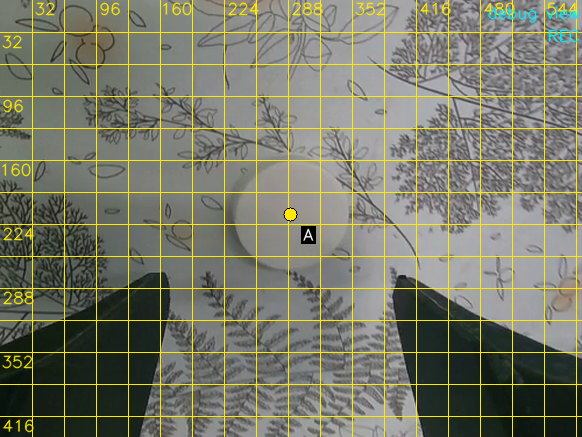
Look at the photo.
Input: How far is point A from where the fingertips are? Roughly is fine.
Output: Approx. 29 mm
